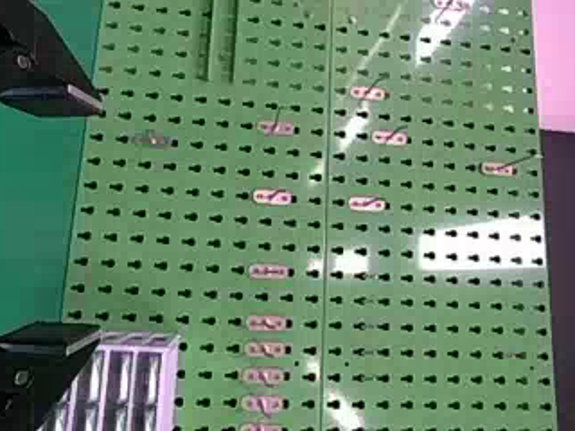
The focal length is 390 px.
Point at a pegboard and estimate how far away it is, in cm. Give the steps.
Position in the image: (309, 227)
Edge pixels: (76, 215), (541, 215)
Apparent size = 541 − 76 = 465 px
True size ≈ 98.4 cm
Distance from the camera = focal length × true size ÷ apparent size = 390 × 98.4 ÷ 465 = 82.5 cm
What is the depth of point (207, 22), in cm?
84.1
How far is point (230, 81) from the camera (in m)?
0.824
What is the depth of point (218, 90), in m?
0.818
